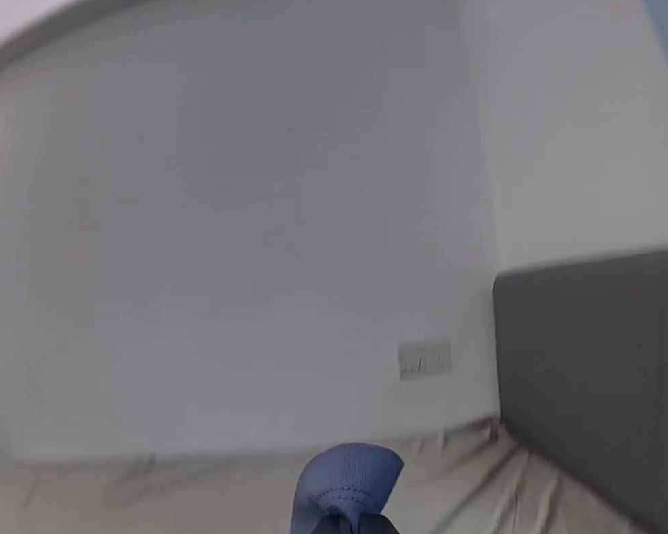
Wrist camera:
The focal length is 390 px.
> Estimate the distance from the camera to point column 512, row 114. Report lengths in cm. Just the number.
103.6
> Which is nearer to the camera, would you say: point column 661, row 286 or point column 327, row 89?
point column 661, row 286
> Is point column 569, row 338 more remote from the camera than point column 163, row 239?
No
> Give me the depth of point column 509, row 430. Report lengths in cm. Just the number.
105.1
> How far away from the viewer does point column 408, row 15 sit? Report lengths in cm. Just the number.
131.7
> Let me check the distance from point column 509, row 430 to point column 408, row 15. Report lengths in cm. Just the number.
155.9
> how far between point column 163, row 239 and point column 512, row 114
Report lengths in cm. Just the number.
117.1
